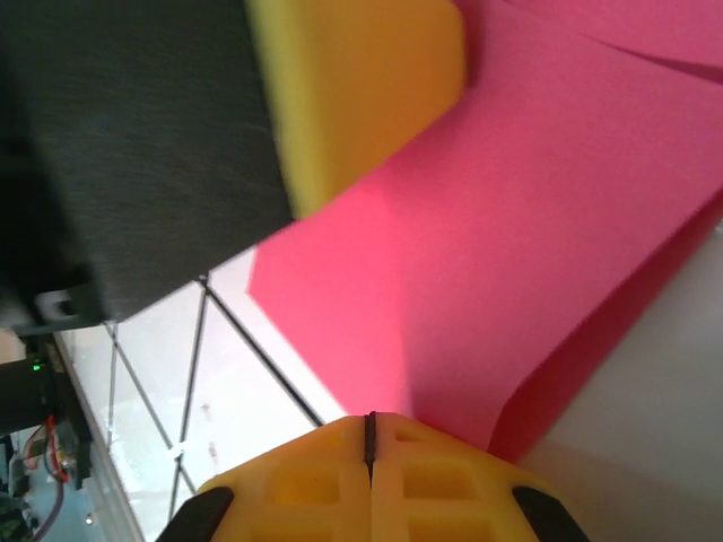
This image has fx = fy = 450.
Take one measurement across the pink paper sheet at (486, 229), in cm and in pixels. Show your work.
True span ≈ 9.3 cm
Edge pixels: (349, 410), (621, 52)
Apparent span = sqrt((621 - 349)^2 + (410 - 52)^2) = 450 px
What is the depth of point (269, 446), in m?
0.15
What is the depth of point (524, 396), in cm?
8.0
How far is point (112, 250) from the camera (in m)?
0.06
